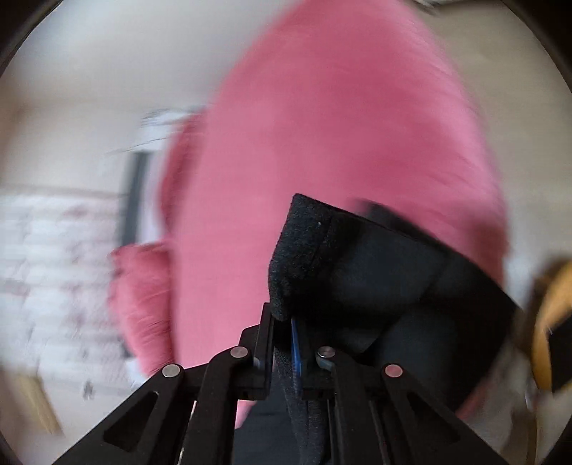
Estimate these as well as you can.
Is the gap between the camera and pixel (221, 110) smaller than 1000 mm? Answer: yes
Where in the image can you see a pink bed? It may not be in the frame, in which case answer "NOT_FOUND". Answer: (340, 136)
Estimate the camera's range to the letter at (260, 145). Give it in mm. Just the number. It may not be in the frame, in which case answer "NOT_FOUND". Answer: NOT_FOUND
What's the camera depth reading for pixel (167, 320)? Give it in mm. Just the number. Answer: 1048
